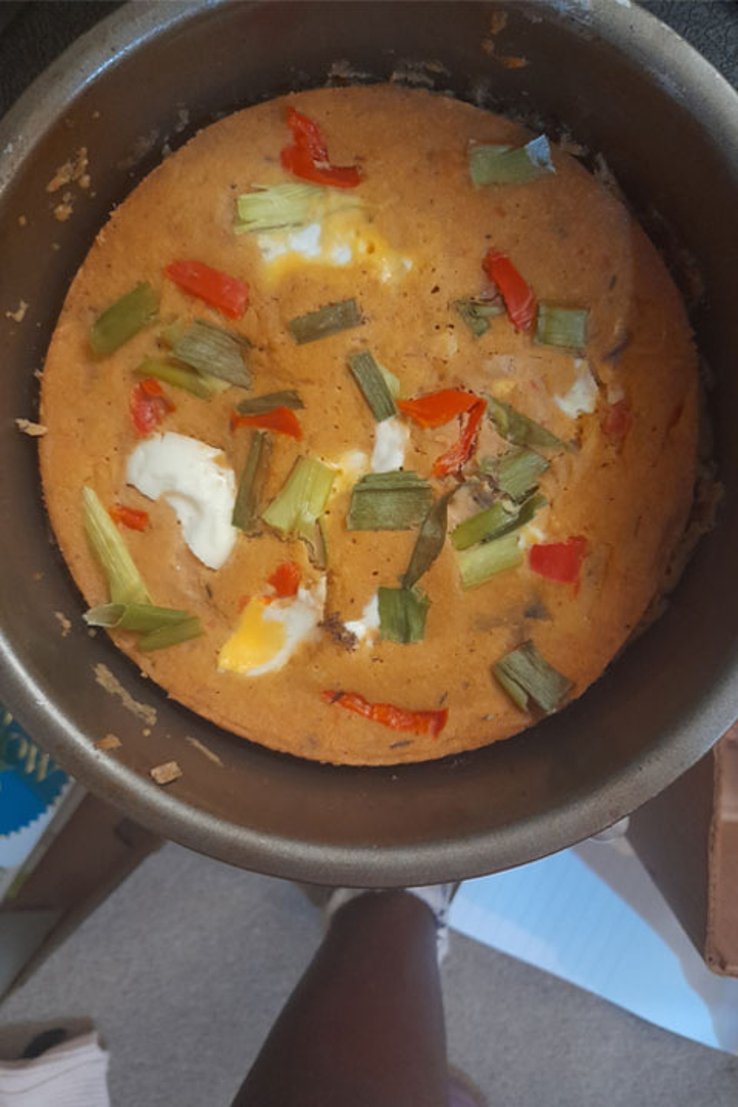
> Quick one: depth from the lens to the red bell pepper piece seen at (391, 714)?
It's 0.365 meters away.
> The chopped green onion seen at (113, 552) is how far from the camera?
I'd estimate 0.361 meters.
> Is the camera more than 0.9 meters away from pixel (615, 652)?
No
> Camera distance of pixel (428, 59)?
0.355 meters from the camera.
